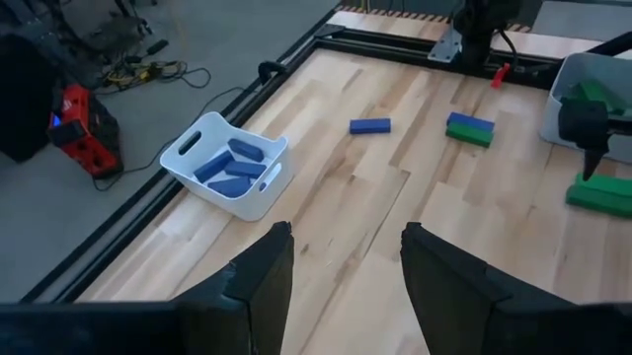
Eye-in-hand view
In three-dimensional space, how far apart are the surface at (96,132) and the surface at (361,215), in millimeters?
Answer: They're about 1861 mm apart.
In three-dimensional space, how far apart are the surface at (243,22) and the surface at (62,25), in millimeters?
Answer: They're about 1425 mm apart.
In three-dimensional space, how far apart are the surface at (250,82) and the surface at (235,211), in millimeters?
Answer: They're about 1972 mm apart.
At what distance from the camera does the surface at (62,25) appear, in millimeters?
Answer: 2533 mm.
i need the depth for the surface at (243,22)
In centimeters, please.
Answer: 289.3 cm or so.
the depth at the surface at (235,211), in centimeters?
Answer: It's about 49.7 cm away.
